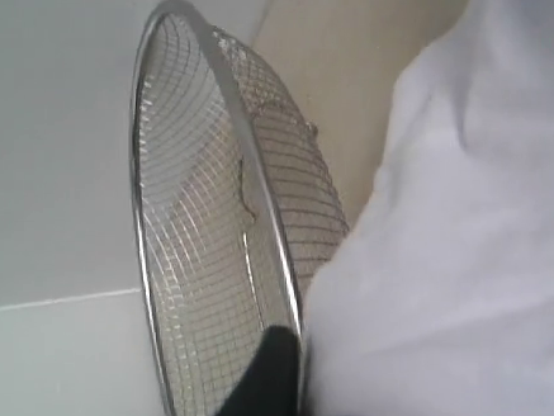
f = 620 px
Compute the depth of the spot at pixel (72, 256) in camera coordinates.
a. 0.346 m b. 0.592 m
b
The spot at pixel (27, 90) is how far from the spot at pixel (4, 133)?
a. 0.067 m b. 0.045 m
b
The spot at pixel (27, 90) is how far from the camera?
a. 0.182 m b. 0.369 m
b
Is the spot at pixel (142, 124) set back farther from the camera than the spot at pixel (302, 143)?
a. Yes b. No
a
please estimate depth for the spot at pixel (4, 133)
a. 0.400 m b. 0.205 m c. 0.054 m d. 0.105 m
a
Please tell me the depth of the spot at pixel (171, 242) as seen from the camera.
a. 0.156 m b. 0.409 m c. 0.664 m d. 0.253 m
b
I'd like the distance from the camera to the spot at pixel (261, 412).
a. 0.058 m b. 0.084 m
b
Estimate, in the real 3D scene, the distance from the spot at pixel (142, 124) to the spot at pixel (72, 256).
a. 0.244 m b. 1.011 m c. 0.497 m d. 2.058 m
a
